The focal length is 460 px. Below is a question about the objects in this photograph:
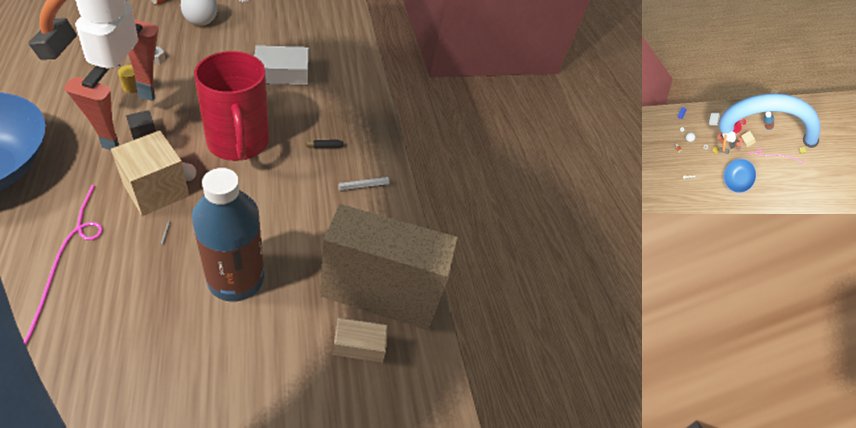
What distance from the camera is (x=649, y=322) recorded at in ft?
0.387

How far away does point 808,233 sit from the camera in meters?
0.123

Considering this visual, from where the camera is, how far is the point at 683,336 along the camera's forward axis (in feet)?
0.395

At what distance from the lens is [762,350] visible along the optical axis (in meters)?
0.126
